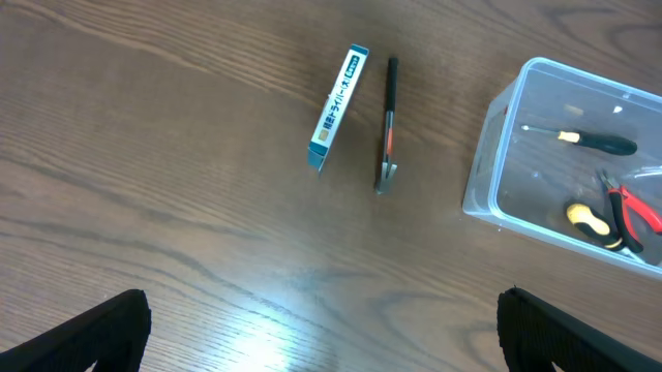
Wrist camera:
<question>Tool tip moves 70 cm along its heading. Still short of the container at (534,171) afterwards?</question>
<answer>No.</answer>
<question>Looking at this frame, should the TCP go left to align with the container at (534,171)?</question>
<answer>No.</answer>
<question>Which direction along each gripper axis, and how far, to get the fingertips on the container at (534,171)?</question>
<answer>Right by 26.8 cm, down by 10.5 cm and forward by 34.0 cm.</answer>
